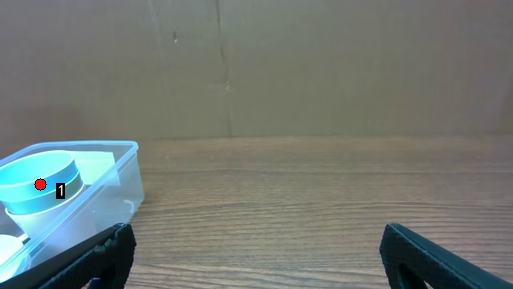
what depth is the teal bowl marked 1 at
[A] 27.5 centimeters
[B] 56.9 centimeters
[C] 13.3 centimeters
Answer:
A
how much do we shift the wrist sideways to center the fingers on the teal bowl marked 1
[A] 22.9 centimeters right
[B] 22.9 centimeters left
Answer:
B
